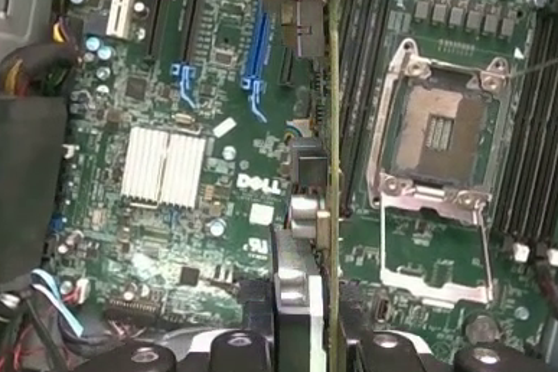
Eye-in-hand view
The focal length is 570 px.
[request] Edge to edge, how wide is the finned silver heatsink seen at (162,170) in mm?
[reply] 43 mm
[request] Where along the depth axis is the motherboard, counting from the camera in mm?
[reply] 339 mm
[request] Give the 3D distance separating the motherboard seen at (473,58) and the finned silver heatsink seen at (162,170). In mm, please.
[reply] 197 mm
